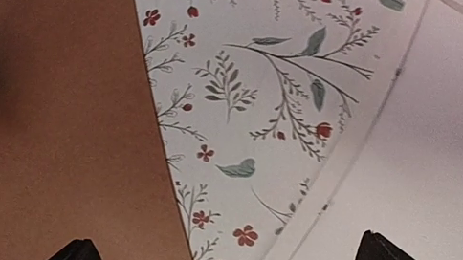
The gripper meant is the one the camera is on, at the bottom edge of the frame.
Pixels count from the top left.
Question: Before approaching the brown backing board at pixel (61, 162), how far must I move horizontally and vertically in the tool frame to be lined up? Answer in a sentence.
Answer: It's 14.8 centimetres to the left and 8.6 centimetres down in the gripper's frame.

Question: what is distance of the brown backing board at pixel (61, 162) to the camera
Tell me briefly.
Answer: Looks like 27.2 centimetres.

